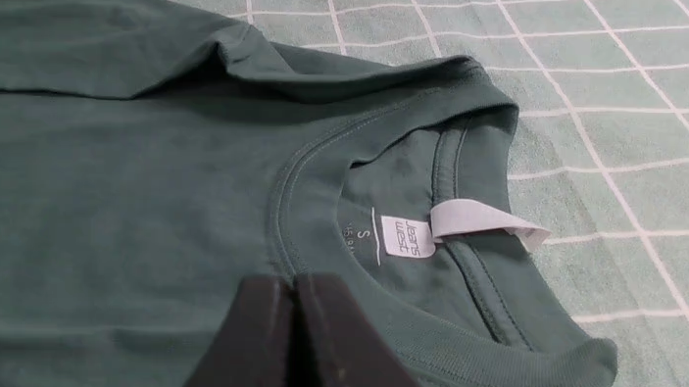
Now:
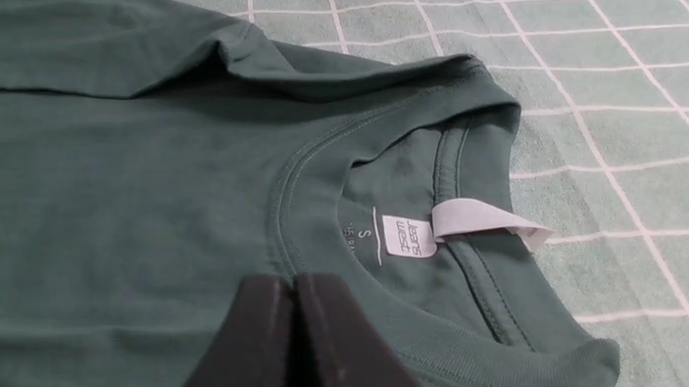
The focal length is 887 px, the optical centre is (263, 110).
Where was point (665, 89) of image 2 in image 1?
[663, 91]
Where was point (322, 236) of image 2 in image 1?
[322, 237]
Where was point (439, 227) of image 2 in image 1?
[438, 228]
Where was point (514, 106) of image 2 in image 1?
[511, 107]
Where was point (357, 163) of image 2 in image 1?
[356, 163]
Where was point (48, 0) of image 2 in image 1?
[48, 1]
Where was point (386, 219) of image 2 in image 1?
[385, 220]
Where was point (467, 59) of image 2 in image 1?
[465, 60]
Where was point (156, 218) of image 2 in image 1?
[156, 219]
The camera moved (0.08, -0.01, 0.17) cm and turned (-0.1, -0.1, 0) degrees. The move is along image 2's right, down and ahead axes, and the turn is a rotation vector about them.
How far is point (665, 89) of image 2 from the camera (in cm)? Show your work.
Match in image 1: (663, 91)
Lens distortion: small
With the camera's turn undone = (663, 91) rotated by (0.1, 0.1, 0) degrees = (665, 89)
Disparity in x = 665 - 665 = 0 px, too small to triangulate
Depth ≈ 43.7 cm
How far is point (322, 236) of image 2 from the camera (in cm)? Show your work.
Match in image 1: (322, 237)
Lens distortion: small
With the camera's turn undone = (322, 237) rotated by (0.1, 0.1, 0) degrees = (324, 235)
Disparity in x = 324 - 322 = 2 px, too small to triangulate
Depth ≈ 35.9 cm
